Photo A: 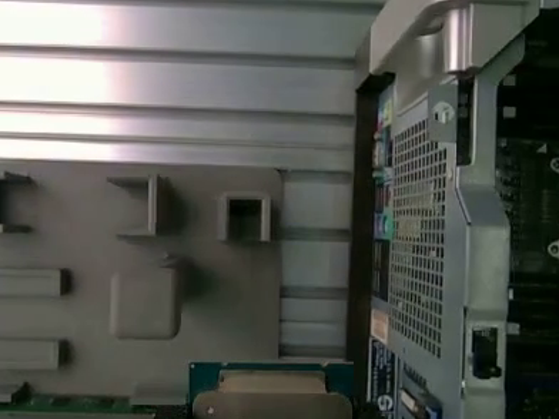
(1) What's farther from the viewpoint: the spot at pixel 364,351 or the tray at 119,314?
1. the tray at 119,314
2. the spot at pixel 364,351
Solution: 2. the spot at pixel 364,351
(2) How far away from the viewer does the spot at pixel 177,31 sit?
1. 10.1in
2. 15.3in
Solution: 2. 15.3in
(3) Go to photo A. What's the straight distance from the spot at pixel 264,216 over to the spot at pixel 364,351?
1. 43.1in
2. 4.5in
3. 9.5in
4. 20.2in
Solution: 2. 4.5in
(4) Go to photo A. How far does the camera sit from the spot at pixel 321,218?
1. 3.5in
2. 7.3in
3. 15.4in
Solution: 3. 15.4in
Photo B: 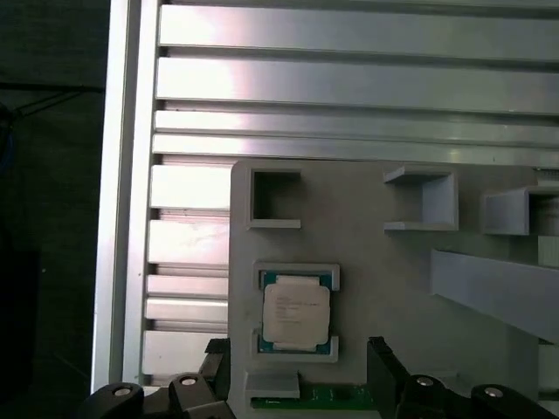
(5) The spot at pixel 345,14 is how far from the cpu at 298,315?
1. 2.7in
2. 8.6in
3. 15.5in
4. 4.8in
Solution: 2. 8.6in
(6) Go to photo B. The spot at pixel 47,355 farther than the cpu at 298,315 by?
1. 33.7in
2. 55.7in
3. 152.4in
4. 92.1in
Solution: 1. 33.7in
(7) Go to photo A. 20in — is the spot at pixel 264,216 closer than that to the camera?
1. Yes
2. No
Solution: 1. Yes
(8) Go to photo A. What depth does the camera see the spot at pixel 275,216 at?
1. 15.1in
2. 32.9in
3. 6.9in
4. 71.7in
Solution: 1. 15.1in
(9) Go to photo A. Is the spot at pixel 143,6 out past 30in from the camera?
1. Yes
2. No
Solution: 2. No
